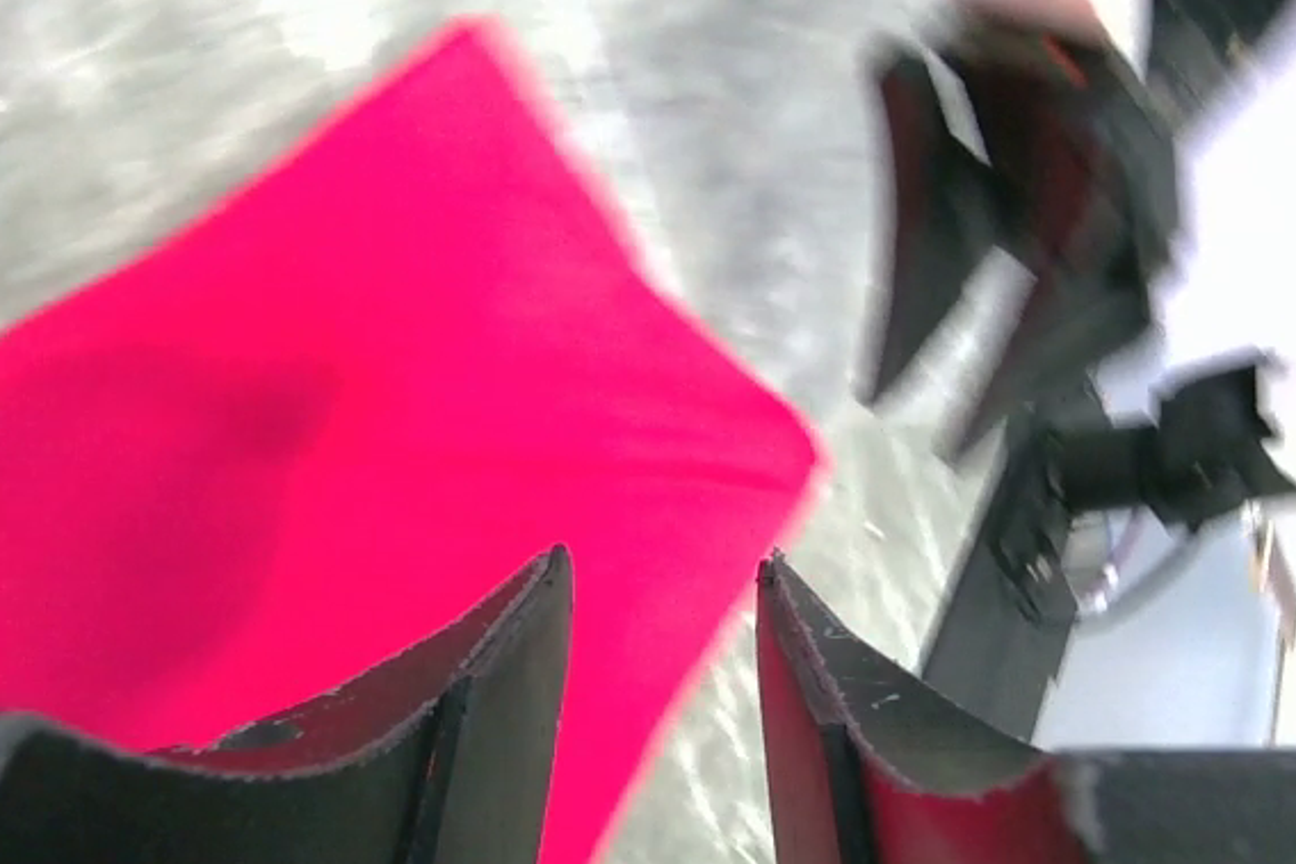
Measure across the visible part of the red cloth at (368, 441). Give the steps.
True size ≈ 24.2 cm
Edge pixels: (92, 287), (713, 634)
Apparent size = √((713 - 92)² + (634 - 287)²) = 711 px
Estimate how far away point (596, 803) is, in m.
0.32
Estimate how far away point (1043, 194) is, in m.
0.25
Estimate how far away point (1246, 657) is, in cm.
88.6
